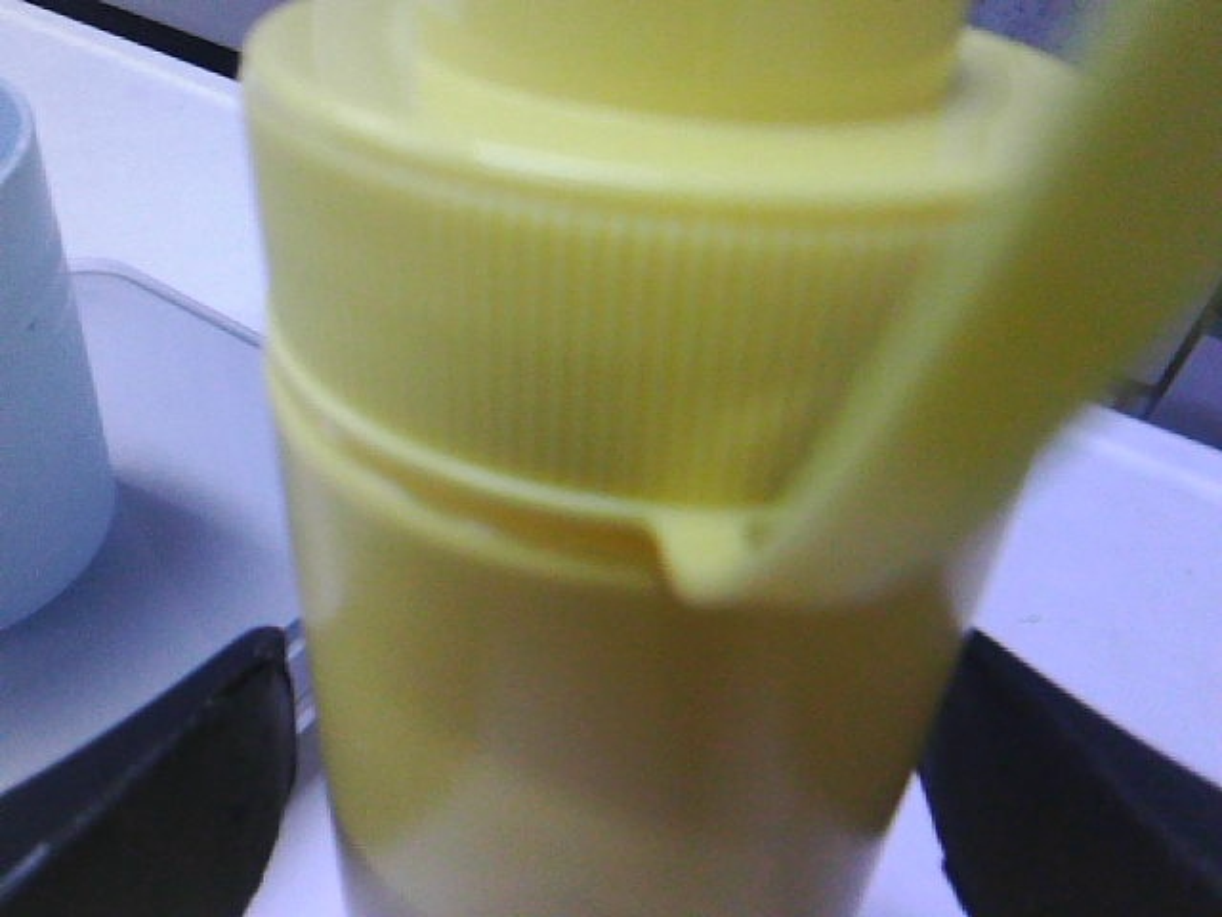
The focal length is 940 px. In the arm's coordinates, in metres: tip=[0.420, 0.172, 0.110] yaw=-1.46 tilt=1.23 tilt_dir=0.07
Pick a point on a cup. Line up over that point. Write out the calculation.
Cup: at (58, 486)
Where the gripper would land: (629, 694)
Error right in the image ≈ -0.097 m
Error up in the image ≈ 0.053 m
Image right, in the arm's axes = (cos(yaw), sin(yaw)) = (cos(-1.46), sin(-1.46)) = (0.111, -0.994)
Image up, in the arm's axes = (-sin(yaw), cos(yaw)) = (0.994, 0.111)
Move = error right * image right + error up * image up = -0.097 * (0.111, -0.994) + 0.053 * (0.994, 0.111) = (0.042, 0.102) m
Target = tip + move = (0.420, 0.172) + (0.042, 0.102) = (0.462, 0.274) m
Length of the move = sqrt(0.042^2 + 0.102^2) = 0.110 m
Lined up before the move (within 0.02 m)? 0.110 >= 0.02, so no
